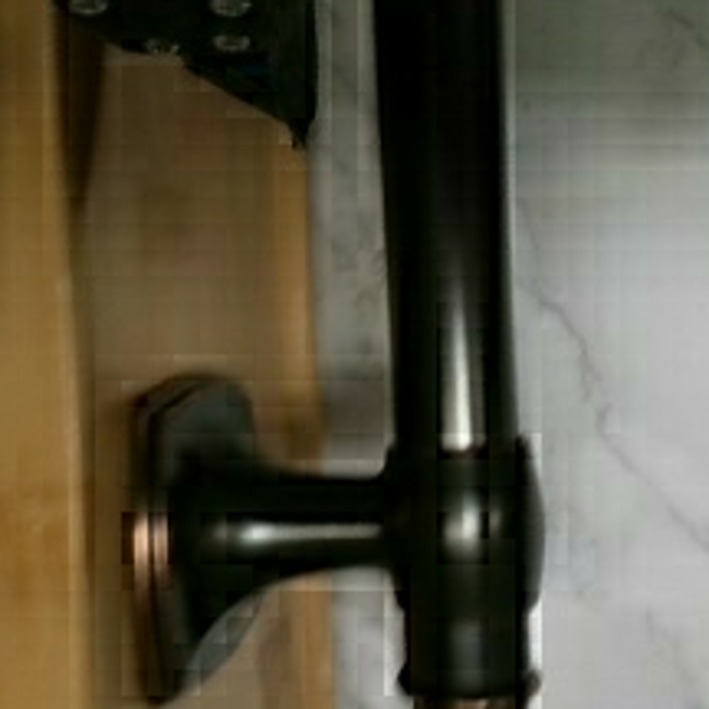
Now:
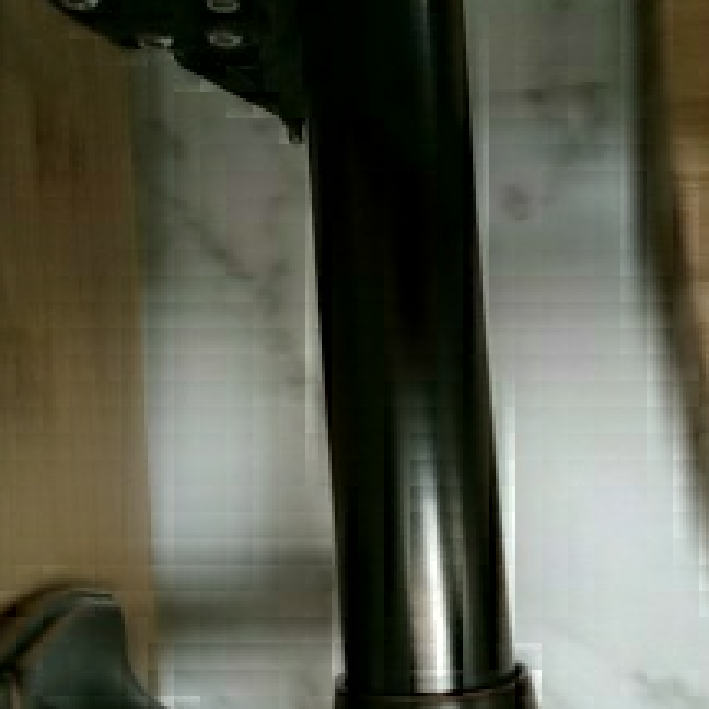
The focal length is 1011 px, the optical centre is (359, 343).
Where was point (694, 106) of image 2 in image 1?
out of view
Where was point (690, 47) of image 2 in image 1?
out of view
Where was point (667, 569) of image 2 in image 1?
out of view
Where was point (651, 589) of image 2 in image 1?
out of view
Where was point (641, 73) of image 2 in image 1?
out of view
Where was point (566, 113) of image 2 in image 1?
out of view
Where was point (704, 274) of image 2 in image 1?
out of view
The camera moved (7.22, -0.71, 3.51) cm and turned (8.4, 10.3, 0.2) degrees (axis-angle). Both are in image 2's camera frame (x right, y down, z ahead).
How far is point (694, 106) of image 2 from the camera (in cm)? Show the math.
Same point in image 1: out of view, so can't triangulate
Estimated depth ~ 20.1 cm
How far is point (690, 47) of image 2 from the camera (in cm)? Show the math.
Same point in image 1: out of view, so can't triangulate
Estimated depth ~ 20.2 cm
